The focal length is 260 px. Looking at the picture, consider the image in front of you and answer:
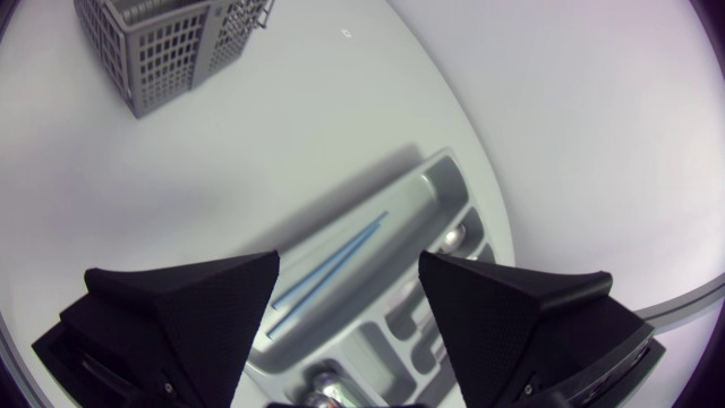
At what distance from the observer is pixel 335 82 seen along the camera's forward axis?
33.8cm

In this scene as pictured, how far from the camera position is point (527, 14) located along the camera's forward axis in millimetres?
360

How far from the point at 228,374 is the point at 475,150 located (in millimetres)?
598

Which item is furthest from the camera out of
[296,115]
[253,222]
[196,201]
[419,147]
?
[419,147]

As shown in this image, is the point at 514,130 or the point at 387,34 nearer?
the point at 387,34

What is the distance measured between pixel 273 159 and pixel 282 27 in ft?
0.700

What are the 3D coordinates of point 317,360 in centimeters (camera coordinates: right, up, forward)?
(-2.9, -14.2, 18.0)

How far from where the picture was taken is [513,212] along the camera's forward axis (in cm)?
60.2

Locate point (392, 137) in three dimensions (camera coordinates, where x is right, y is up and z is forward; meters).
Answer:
(0.059, 0.078, 0.372)

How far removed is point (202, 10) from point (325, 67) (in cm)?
22.4

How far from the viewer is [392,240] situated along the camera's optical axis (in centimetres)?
31.3

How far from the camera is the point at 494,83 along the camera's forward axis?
0.500m

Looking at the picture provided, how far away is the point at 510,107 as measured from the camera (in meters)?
0.499

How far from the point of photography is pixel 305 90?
302 mm

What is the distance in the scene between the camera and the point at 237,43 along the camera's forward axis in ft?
0.704

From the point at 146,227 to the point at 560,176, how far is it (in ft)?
2.440

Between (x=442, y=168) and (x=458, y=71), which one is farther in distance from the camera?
(x=458, y=71)
